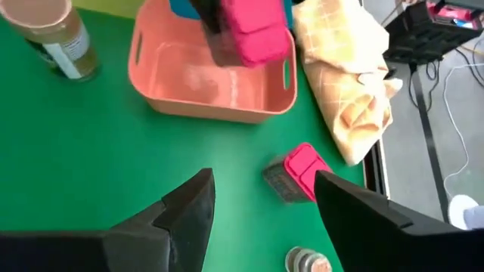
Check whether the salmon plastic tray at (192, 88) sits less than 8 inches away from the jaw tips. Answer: No
